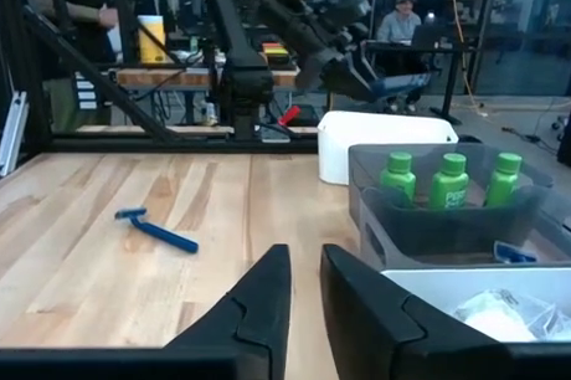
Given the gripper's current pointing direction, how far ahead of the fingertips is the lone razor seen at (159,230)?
0.319 meters

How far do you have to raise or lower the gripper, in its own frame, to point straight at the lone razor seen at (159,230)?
0.140 meters down

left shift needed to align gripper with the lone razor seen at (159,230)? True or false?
true

